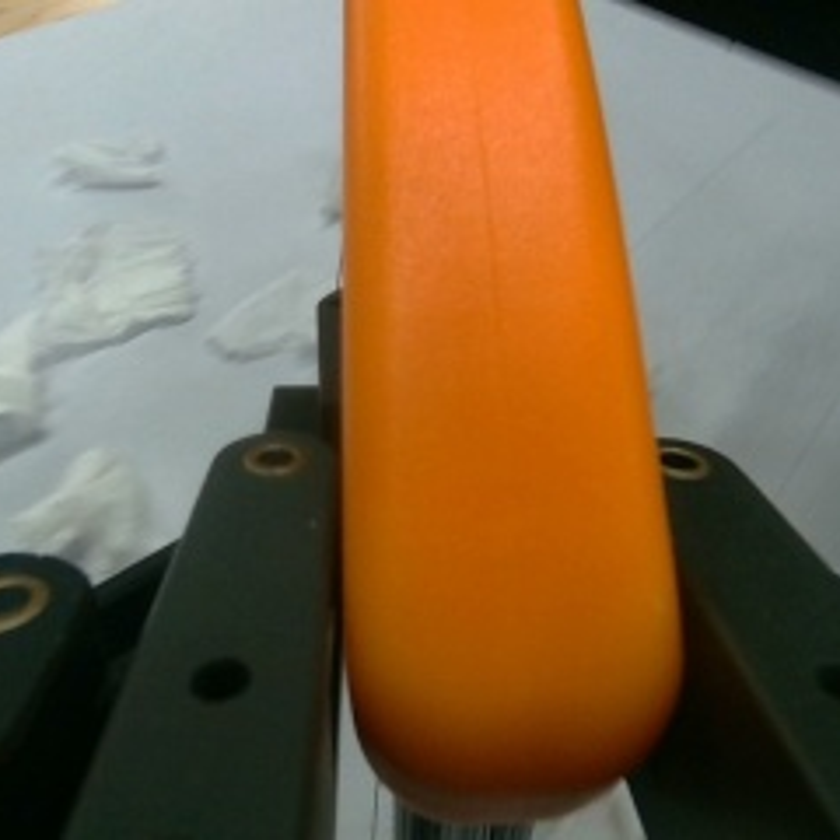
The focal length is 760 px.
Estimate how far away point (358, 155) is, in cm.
8.3
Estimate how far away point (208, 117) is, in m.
0.336
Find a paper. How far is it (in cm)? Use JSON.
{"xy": [264, 327], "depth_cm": 25.3}
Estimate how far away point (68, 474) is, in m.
0.214
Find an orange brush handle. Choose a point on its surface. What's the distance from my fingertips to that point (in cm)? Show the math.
Where the fingertips would meet: at (415, 387), depth ≈ 10.8 cm
Orange brush handle: at (512, 621), depth ≈ 6.4 cm
Forward = object depth - fingertip depth = 6.4 - 10.8 = -4.4 cm
Right of the fingertips ≈ 0.6 cm
Down from the fingertips ≈ 2.2 cm
Straight-line distance = √(forward² + right² + down²) = √((-4.4)² + 0.6² + 2.2²) = 5.0 cm
